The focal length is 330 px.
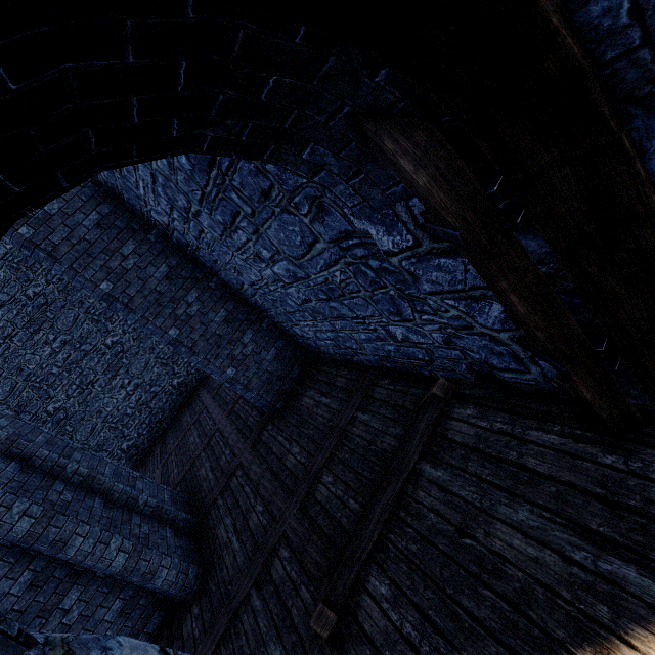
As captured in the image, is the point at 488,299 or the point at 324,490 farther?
the point at 324,490

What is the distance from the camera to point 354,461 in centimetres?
498

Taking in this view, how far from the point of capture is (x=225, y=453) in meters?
8.74

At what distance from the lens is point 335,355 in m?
7.20

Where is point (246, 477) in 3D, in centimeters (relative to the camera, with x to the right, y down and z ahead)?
(-177, 327, 714)

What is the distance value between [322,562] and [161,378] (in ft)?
46.9

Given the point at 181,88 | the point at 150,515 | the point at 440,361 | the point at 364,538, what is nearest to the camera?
the point at 181,88

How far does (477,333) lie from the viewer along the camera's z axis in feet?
8.87

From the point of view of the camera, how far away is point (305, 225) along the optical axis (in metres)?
3.28

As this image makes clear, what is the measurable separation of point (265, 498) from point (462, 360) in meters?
4.51

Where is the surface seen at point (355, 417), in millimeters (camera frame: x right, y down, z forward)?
(485, 1542, 5641)

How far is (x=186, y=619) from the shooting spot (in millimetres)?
5559

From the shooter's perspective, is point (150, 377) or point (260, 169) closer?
point (260, 169)

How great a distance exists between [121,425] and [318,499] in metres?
14.1

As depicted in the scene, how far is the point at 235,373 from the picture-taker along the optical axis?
7.57 meters

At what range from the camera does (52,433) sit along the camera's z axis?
7434 millimetres

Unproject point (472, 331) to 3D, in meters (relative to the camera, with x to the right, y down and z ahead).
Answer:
(1.20, 0.03, 2.72)

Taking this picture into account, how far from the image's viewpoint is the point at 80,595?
5395mm

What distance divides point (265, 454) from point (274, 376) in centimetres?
181

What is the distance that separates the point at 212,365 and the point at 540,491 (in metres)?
6.44

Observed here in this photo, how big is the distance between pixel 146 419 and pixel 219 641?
13.2 metres

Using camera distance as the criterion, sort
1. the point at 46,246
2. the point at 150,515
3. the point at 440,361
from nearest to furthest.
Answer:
the point at 440,361 → the point at 46,246 → the point at 150,515

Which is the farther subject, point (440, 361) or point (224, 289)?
point (224, 289)
